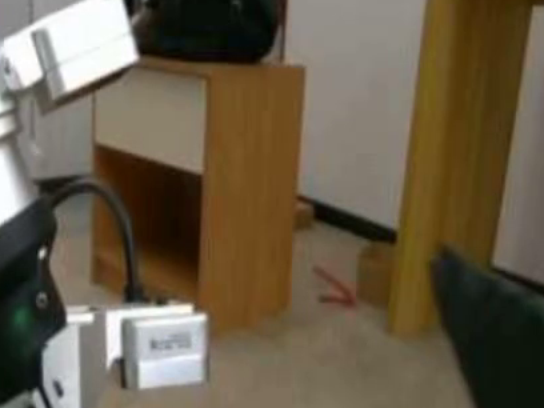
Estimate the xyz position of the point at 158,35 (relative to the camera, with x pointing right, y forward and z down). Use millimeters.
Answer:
(-244, 1388, -267)

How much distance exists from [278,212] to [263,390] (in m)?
0.380

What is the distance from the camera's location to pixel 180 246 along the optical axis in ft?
5.555

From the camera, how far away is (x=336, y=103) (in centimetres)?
230.8

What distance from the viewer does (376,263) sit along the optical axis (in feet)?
5.564

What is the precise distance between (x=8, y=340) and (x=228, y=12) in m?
1.188

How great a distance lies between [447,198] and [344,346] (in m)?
0.359

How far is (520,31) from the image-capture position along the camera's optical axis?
1682 millimetres

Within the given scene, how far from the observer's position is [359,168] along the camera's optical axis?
2.253m

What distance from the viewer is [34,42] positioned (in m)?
0.277

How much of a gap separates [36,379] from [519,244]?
67.73 inches

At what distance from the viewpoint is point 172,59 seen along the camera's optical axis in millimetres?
1381

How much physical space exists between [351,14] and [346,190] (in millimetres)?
430

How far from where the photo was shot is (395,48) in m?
2.130

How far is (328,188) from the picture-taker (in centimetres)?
235.3

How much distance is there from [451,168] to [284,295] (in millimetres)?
436

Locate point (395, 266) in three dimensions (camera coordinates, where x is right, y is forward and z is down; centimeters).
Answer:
(27.7, 156.5, 11.1)

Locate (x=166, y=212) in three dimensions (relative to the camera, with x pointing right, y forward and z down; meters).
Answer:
(-0.278, 1.687, 0.017)
